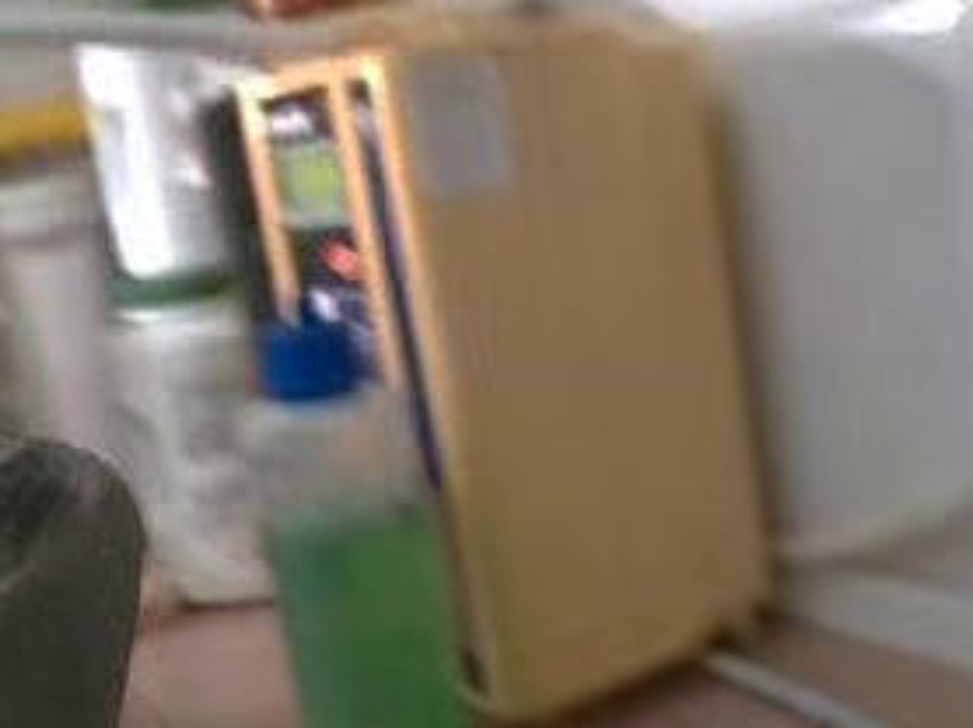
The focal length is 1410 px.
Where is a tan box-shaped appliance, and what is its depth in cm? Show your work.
Location: (491, 194)
Opposite edges: (461, 20), (574, 700)
Apparent span = √((574 − 461)² + (700 − 20)²) = 689 px
Real span ≈ 27.2 cm
Depth = focal length × real span ÷ apparent span = 1410 × 27.2 ÷ 689 = 55.7 cm
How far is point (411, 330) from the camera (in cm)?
53.8
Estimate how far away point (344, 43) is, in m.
0.571
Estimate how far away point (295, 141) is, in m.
0.595
